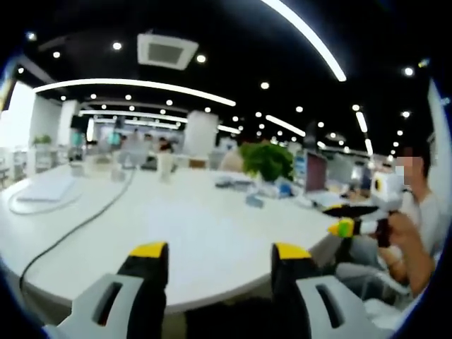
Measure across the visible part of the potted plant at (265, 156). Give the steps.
Actual size ≈ 21.4 cm
Edges: (264, 141), (267, 181)
Apparent size = √((267 - 264)² + (181 - 141)²) = 40 px
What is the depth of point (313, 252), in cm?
28.8
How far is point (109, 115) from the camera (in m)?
4.426
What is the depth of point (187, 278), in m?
0.172
